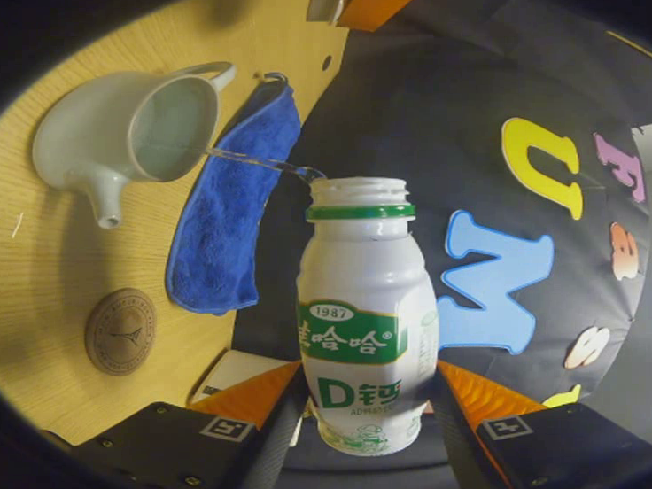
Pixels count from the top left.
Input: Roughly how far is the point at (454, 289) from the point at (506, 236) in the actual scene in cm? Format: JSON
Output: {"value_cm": 18.0}
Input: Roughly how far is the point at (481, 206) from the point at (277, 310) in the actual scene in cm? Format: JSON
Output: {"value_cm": 49.0}
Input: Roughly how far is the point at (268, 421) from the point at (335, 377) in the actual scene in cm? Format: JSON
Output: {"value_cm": 3.5}
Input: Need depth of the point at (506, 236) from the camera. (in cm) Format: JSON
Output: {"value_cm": 48.1}
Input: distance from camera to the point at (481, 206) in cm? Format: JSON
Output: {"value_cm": 49.1}
